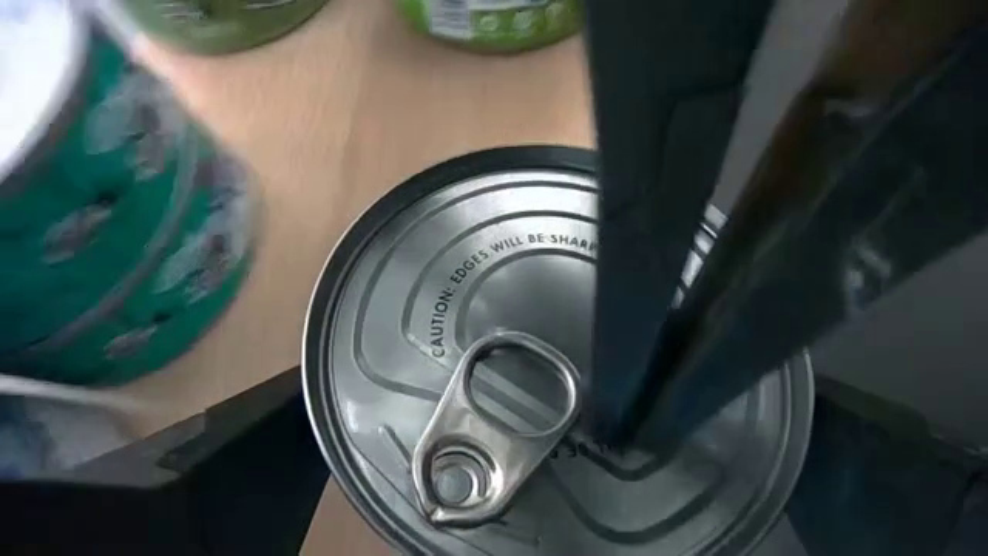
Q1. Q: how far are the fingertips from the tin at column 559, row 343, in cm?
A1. The gap is 2.9 centimetres.

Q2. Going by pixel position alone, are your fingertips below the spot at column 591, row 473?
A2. No.

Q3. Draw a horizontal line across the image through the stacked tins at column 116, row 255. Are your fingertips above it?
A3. No.

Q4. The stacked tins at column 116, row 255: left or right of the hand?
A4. Hmm, left.

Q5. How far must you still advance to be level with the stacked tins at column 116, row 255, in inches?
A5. 0.4 inches in the pointing direction.

